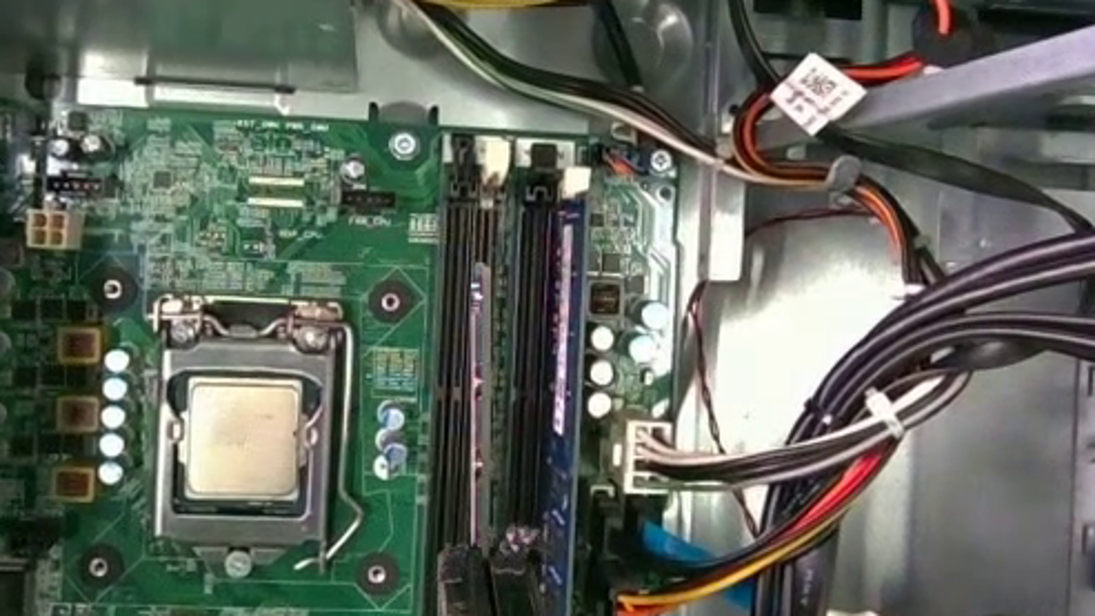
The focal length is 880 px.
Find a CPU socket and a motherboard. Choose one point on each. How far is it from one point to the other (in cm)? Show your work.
CPU socket: pixel (254, 372), depth ≈ 23.7 cm
Motherboard: pixel (156, 392), depth ≈ 23.7 cm
Gap across the image ≈ 2.7 cm
Depth gap = 23.7 - 23.7 = 0.0 cm
Straight-line distance = sqrt(gap across the image^2 + depth gap^2) = sqrt(2.7^2 + 0.0^2) = 2.7 cm
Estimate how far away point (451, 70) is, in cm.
25.5
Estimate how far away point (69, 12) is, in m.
0.174
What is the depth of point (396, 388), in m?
0.244
